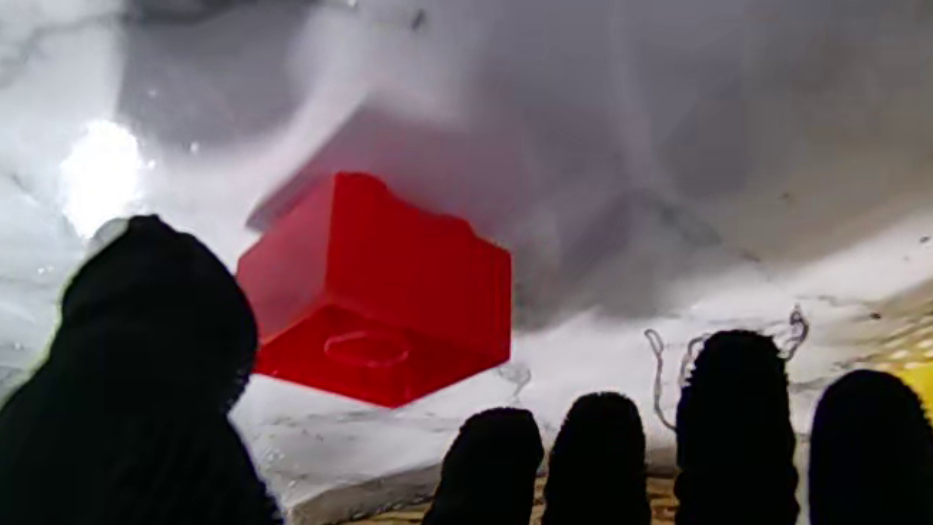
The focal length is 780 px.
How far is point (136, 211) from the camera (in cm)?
12.1
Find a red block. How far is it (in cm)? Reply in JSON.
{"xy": [373, 280], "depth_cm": 10.5}
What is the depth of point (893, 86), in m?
0.097
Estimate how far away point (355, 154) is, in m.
0.108
